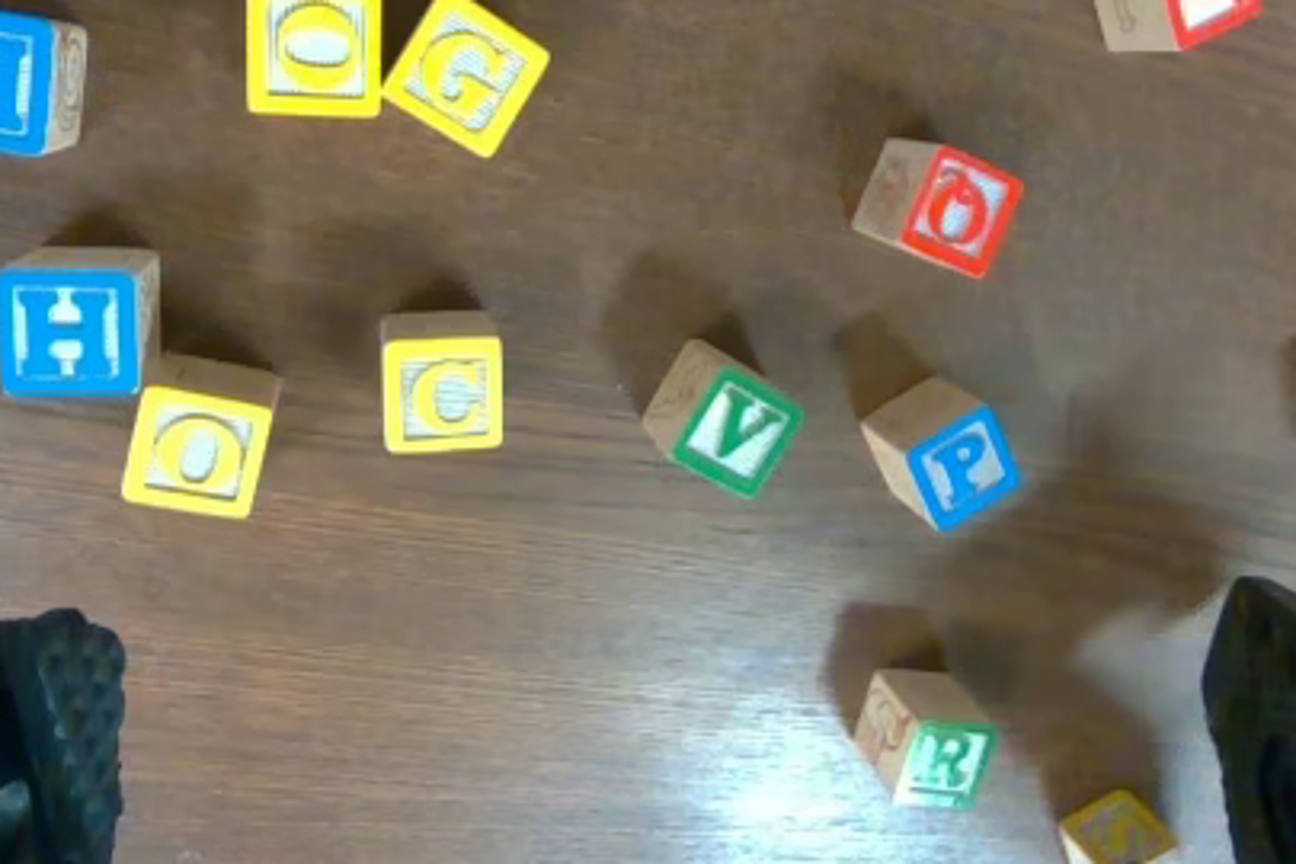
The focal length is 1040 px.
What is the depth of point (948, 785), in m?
0.334
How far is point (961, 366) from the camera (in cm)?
33.8
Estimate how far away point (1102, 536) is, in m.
0.366
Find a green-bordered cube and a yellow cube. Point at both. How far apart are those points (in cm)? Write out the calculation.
Green-bordered cube: at (718, 417), depth ~ 28.7 cm
Yellow cube: at (472, 68), depth ~ 25.2 cm
Difference across the image ~ 10.8 cm
Depth difference = 28.7 - 25.2 = 3.5 cm
Distance = sqrt(difference across the image**2 + depth difference**2) = sqrt(10.8**2 + 3.5**2) = 11.4 cm
